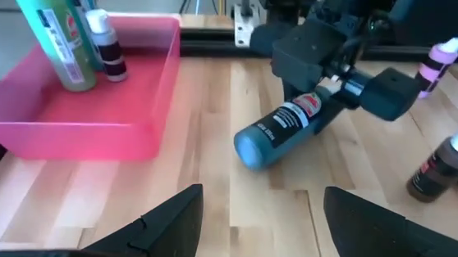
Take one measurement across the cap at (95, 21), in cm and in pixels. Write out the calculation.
Physical span ≈ 2.7 cm
Opposite edges: (88, 24), (108, 18)
Span in the image = √((108 − 88)² + (24 − 18)²) = 21 px
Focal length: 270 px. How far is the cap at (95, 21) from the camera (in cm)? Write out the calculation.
Distance = focal length × physical span ÷ span in the image = 270 × 2.7 ÷ 21 = 34.7 cm
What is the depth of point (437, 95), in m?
0.43
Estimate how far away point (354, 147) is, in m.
0.35
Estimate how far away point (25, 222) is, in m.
0.26
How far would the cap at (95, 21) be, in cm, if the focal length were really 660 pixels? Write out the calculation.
Distance = focal length × physical span ÷ span in the image = 660 × 2.7 ÷ 21 = 84.9 cm
